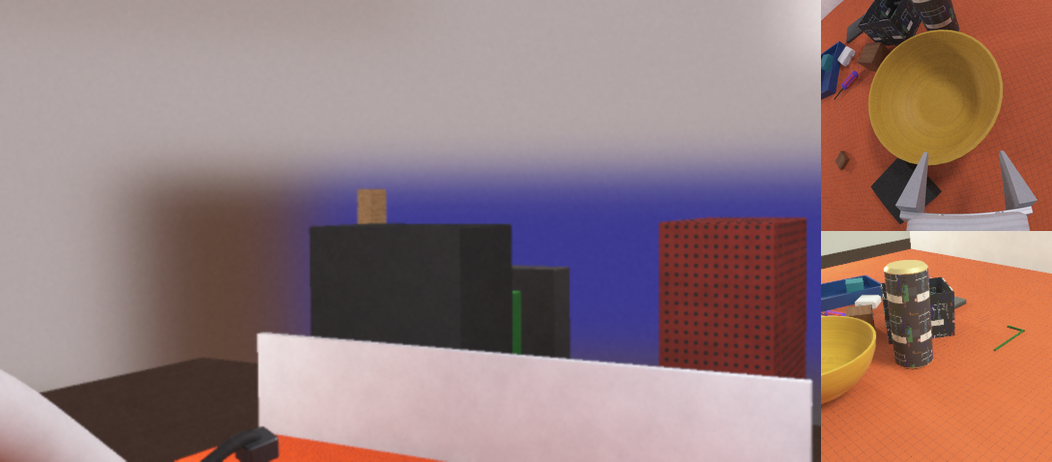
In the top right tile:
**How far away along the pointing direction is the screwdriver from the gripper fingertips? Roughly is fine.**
I'd say 16 centimetres.

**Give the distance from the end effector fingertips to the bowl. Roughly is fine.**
Around 11 centimetres to the bowl.

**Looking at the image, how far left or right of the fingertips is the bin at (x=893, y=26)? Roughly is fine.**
About 10 centimetres to the left, I think.

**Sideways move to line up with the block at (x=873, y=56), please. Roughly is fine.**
14 centimetres to the left, roughly.

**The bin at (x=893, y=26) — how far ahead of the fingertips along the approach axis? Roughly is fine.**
16 centimetres in the pointing direction.

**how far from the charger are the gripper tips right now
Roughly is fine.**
That's about 34 centimetres.

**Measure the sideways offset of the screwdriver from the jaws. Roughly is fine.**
22 centimetres to the left.

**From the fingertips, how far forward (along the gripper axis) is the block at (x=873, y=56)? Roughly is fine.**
Around 15 centimetres forward.

